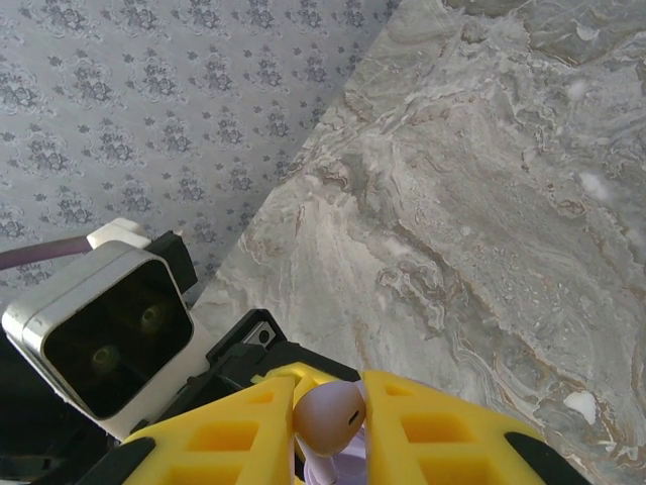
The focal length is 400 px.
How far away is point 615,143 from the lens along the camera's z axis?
337mm

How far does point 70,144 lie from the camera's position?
21.49 inches

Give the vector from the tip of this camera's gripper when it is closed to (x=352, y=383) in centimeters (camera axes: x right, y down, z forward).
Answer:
(0.5, -0.4, -0.5)

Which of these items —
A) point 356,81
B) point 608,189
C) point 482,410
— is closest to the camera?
point 482,410

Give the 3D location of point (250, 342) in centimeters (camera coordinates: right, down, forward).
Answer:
(-3.3, 4.5, 17.9)

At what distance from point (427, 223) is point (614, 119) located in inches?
7.48

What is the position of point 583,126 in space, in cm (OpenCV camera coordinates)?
(24.0, -10.7, 36.1)

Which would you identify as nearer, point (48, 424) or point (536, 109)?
point (48, 424)

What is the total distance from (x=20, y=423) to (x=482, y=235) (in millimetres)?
369

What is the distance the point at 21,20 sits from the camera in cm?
47.0

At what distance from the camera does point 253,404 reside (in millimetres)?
76

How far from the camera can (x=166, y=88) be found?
578 mm

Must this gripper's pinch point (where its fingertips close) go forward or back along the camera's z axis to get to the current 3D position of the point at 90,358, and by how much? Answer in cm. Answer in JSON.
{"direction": "forward", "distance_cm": 2.0}

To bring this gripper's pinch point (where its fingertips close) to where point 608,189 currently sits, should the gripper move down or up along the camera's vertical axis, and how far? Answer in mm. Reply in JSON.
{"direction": "up", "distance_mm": 80}

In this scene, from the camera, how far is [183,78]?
584mm

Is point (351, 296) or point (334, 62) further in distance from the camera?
point (334, 62)

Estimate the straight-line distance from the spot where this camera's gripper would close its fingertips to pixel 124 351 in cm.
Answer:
7.1

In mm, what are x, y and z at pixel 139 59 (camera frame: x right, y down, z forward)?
(-258, -257, 546)

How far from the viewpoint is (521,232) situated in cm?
36.0

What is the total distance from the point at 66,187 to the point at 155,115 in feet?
0.54

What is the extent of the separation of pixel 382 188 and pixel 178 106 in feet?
1.11

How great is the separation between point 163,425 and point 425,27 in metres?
0.64

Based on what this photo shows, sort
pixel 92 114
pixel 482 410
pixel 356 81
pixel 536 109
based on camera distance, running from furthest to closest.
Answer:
pixel 356 81 → pixel 92 114 → pixel 536 109 → pixel 482 410

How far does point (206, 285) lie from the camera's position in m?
0.76

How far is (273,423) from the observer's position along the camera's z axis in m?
0.07

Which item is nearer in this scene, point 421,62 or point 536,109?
point 536,109

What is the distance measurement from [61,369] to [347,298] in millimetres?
375
